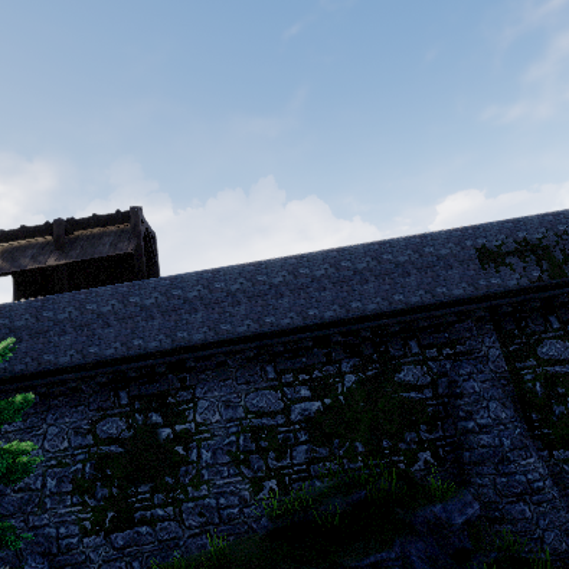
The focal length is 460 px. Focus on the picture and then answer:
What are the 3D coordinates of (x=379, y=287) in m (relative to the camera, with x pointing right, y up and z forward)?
(3.26, -0.06, 16.26)

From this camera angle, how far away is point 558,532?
13.4 m

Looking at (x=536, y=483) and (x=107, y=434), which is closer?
(x=536, y=483)

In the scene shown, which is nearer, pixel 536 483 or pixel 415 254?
pixel 536 483

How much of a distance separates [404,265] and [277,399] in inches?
251

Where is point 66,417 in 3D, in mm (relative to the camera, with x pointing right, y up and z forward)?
(-7258, -4381, 15245)

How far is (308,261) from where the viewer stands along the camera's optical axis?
1642 cm

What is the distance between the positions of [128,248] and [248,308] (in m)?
4.98

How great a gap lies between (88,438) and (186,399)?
3.38m

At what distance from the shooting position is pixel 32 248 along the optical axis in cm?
1762

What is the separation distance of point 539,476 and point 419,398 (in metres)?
3.76

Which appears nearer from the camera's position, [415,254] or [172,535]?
[172,535]

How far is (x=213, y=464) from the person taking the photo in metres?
15.1

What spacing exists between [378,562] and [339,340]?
7.27 meters

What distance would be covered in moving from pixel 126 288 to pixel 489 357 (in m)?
12.7

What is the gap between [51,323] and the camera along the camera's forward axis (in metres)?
15.5

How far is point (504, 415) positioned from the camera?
14917 millimetres

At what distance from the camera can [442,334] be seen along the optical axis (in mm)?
16437

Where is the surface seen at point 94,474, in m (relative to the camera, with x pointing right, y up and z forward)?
(-6.12, -6.06, 14.85)

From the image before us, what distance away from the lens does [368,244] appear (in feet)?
54.7

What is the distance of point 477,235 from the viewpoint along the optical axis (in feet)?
55.4
